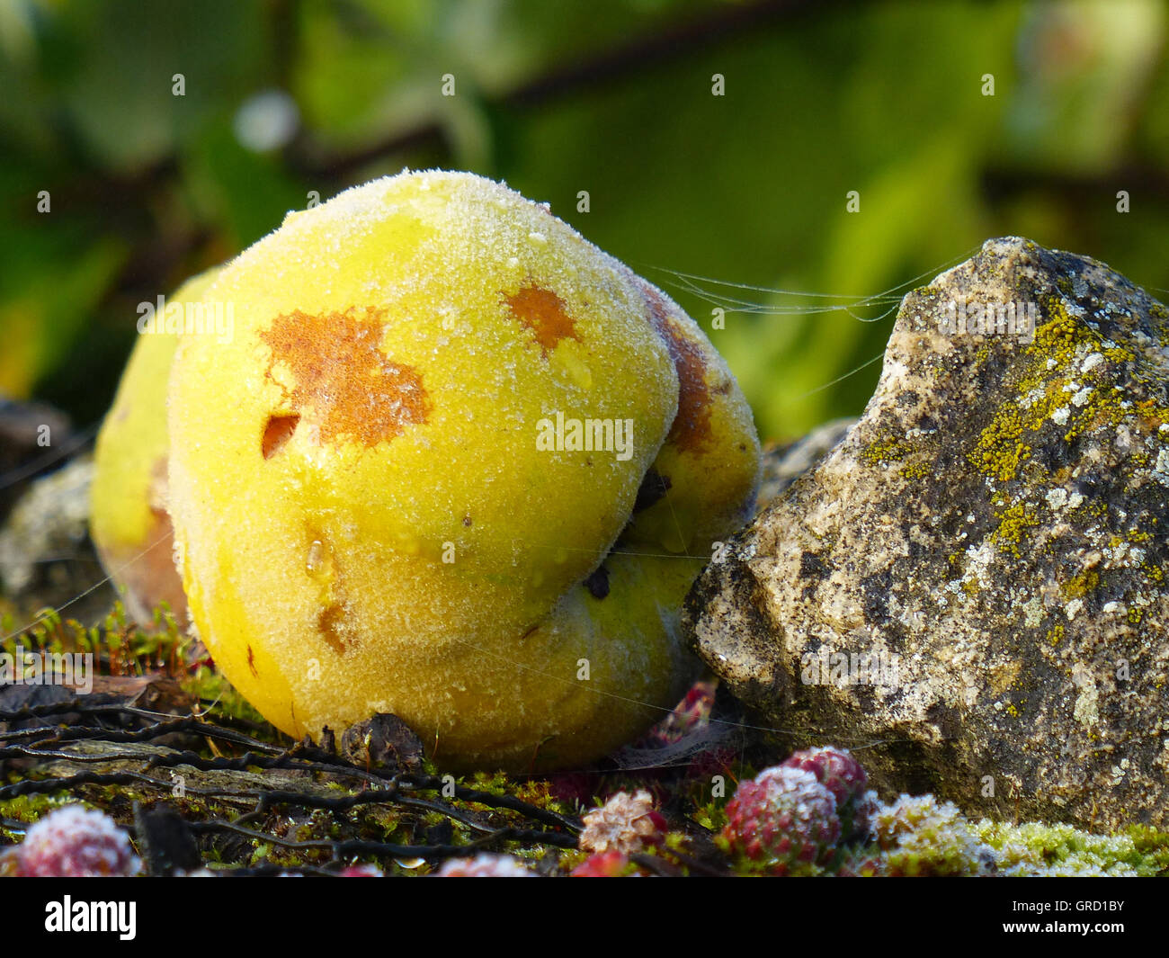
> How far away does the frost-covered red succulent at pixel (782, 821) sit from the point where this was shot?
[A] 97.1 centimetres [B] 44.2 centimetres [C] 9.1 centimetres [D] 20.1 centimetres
[D]
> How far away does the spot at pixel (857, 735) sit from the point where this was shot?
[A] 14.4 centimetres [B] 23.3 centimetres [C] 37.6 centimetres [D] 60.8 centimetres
[B]
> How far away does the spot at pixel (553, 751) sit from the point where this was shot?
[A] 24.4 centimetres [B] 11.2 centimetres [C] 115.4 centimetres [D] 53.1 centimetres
[A]
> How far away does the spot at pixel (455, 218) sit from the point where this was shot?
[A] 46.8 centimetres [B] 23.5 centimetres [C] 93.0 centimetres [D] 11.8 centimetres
[B]
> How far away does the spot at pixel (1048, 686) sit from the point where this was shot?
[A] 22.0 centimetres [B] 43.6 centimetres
[A]
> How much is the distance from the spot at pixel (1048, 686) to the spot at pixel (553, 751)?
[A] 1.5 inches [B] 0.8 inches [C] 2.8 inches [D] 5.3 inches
[C]
